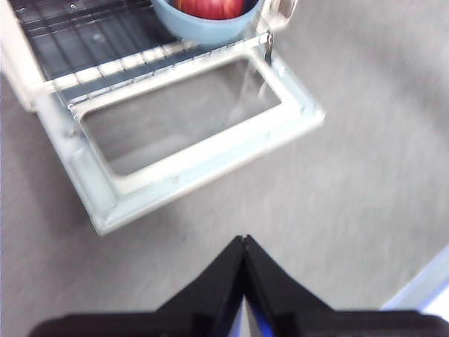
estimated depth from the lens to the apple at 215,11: 15.9 in.
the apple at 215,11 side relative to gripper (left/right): Left.
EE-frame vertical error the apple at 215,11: Up: 4.6 in.
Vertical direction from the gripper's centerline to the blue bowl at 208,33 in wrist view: Up.
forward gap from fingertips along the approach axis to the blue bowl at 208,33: 12.8 in.
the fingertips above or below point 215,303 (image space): Above.
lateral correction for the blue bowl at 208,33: Left.
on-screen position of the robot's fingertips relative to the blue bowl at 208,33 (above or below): Below.
